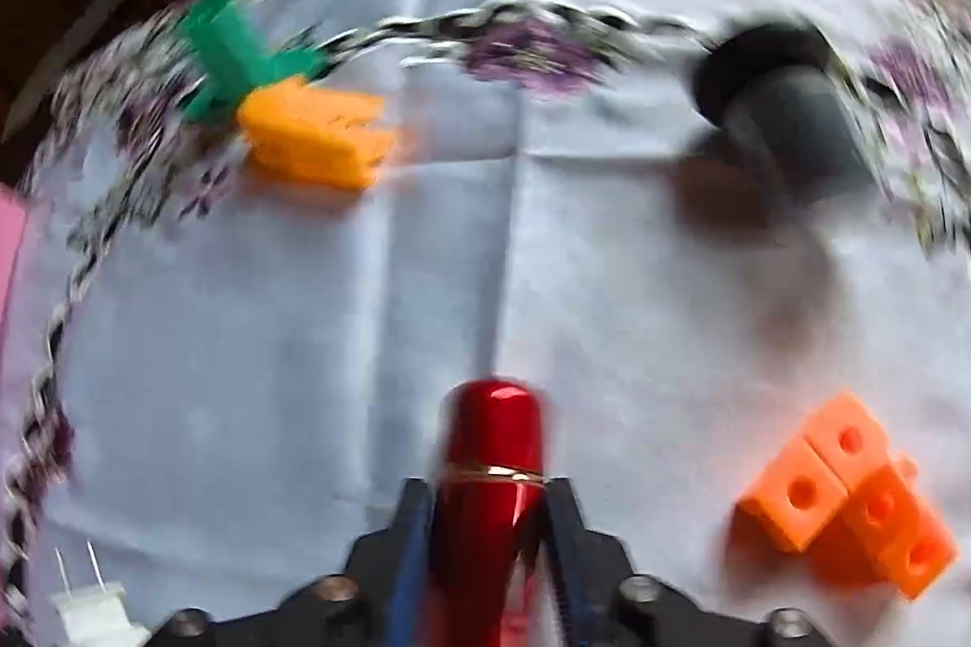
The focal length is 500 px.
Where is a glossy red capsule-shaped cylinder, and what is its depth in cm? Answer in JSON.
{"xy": [489, 485], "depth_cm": 10.3}
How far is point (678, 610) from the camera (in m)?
0.071
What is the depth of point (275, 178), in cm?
17.5
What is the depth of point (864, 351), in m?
0.124
